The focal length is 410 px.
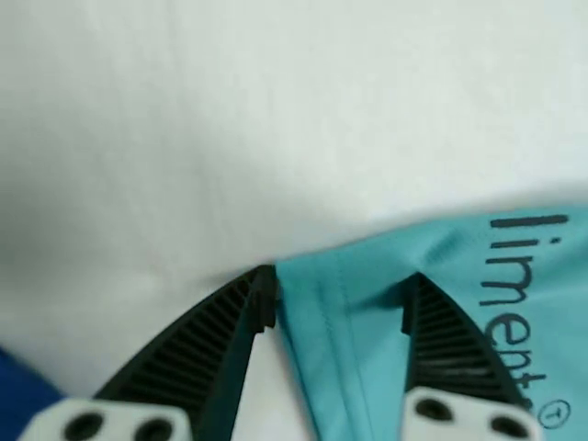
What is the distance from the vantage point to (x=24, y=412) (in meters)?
0.140

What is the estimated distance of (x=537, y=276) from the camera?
0.445 feet

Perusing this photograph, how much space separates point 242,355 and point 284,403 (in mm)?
60

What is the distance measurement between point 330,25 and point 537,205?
84 millimetres

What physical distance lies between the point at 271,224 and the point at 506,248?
76 millimetres

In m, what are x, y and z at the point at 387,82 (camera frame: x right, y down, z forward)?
(0.025, -0.037, 0.112)

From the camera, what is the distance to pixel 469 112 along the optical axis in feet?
0.383

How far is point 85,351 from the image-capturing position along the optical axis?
0.142m

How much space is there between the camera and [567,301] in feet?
0.454

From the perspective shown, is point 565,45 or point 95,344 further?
point 95,344

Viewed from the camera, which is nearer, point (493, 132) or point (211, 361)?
point (211, 361)

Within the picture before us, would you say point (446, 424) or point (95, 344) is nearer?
point (446, 424)

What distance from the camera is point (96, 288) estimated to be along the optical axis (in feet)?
0.432

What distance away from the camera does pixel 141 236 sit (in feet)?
0.409

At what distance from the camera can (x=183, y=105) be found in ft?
0.359

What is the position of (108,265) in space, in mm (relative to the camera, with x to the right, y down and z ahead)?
(-57, 14, 129)

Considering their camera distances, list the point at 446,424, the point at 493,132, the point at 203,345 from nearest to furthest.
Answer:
the point at 446,424 < the point at 203,345 < the point at 493,132

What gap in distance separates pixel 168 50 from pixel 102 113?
25mm

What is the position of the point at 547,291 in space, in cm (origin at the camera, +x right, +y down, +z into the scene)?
(8.3, 2.4, 13.7)

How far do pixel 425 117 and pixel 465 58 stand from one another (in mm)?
18

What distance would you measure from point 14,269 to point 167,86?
76 millimetres

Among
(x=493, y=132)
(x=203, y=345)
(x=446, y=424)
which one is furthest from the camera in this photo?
(x=493, y=132)

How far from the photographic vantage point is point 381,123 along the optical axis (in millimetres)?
117
